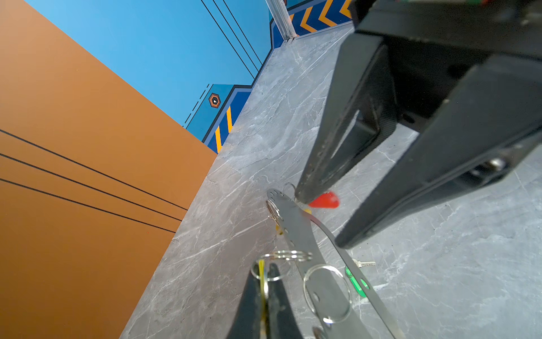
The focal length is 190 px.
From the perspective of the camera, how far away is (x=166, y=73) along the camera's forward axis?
524 millimetres

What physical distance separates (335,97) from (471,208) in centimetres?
34.4

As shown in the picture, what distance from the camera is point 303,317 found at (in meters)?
0.327

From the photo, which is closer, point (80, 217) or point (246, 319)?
point (246, 319)

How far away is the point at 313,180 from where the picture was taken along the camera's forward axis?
103mm

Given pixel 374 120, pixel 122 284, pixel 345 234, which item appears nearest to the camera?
pixel 345 234

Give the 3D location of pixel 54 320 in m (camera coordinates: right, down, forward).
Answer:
(-0.472, 0.325, 0.427)

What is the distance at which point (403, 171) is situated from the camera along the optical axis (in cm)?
6.8

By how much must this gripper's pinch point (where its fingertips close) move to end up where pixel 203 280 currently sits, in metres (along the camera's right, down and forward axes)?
(-0.148, 0.213, 0.375)

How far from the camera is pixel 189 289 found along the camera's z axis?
18.93 inches

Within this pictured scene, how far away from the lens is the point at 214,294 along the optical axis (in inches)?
17.17

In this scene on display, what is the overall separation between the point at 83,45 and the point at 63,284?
0.495 m

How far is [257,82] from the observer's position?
766 millimetres

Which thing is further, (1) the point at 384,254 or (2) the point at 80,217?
(2) the point at 80,217

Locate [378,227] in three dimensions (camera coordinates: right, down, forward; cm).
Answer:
(4.8, 2.4, 8.1)

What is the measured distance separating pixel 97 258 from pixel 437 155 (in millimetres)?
658

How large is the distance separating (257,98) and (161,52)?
1.068 ft

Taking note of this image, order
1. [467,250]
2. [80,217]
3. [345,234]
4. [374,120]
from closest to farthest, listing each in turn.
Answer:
[345,234] → [374,120] → [467,250] → [80,217]

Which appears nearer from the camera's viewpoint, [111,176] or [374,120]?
[374,120]

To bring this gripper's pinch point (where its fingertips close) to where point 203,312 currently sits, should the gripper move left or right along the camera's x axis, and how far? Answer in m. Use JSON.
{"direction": "left", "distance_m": 0.137}

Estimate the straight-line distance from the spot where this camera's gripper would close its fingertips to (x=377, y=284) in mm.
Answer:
296

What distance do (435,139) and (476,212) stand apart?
338 mm

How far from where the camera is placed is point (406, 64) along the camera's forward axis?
0.081 metres

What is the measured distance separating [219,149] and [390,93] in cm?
63.0

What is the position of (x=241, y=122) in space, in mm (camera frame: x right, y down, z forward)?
(-85, -149, 699)

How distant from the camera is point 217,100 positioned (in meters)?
0.654

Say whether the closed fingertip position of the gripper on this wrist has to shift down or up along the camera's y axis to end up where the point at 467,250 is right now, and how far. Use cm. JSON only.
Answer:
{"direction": "down", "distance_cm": 5.8}
